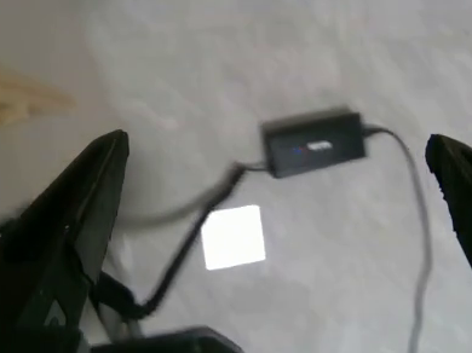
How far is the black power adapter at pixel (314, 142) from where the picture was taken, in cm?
81.1 cm
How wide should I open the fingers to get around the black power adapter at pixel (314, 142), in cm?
11.5 cm
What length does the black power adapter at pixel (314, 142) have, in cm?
21.4 cm
